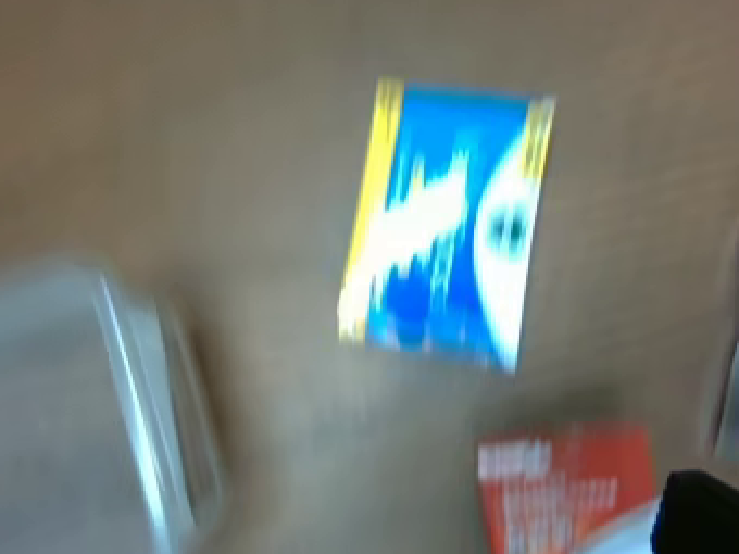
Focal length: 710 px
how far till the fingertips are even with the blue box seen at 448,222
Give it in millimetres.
224 mm.
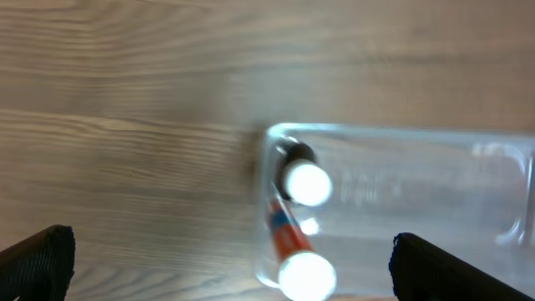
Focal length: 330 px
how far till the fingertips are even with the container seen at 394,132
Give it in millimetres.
246 mm.
